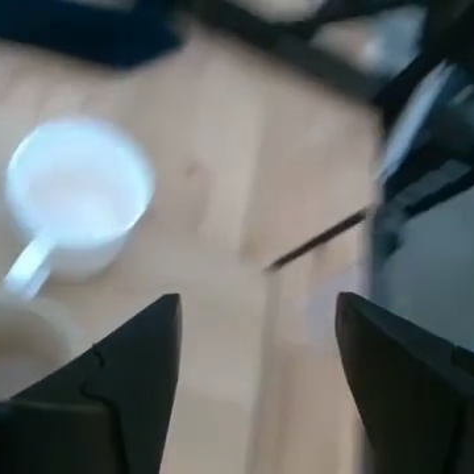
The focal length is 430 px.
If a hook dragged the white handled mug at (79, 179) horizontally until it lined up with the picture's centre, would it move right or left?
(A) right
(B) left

A

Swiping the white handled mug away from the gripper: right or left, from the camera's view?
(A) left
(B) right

A

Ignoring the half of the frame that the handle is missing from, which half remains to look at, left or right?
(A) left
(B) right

A

